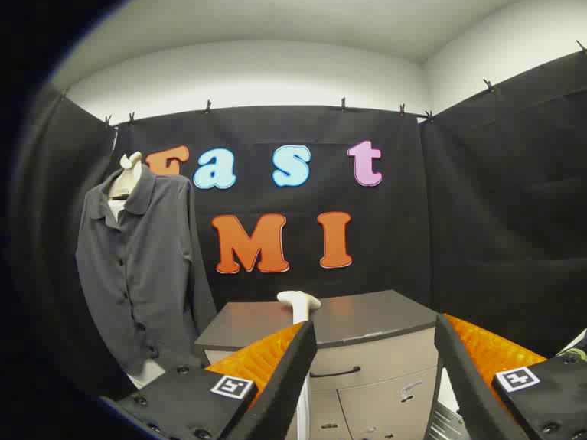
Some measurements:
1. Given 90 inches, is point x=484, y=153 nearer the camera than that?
yes
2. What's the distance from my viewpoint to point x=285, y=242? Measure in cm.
roughly 129.0 centimeters
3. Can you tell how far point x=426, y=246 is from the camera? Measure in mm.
roughly 1285 millimeters
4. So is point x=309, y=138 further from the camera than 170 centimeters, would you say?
no
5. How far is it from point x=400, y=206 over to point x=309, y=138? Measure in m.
roughly 0.688 meters
